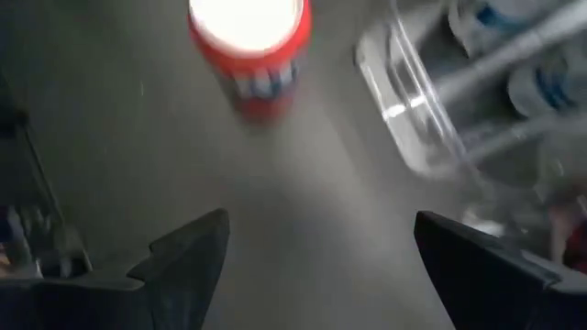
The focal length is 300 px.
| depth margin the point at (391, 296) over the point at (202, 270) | 0.174 m |
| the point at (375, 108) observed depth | 0.266 m |
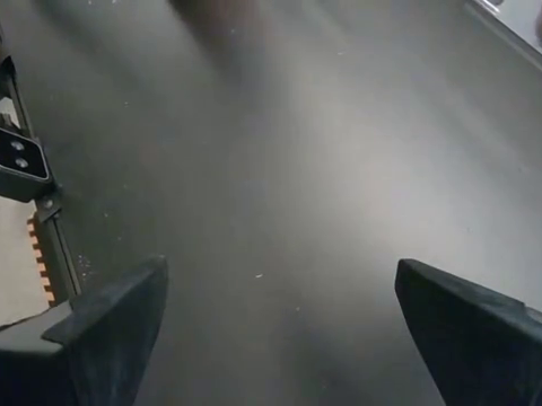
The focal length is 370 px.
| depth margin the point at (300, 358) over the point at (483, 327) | 0.120 m |
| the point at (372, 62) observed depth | 0.230 m |
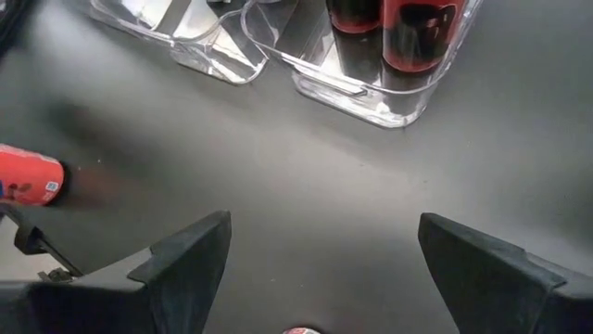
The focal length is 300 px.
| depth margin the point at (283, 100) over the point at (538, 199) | 0.085 m |
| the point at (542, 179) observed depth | 0.261 m |
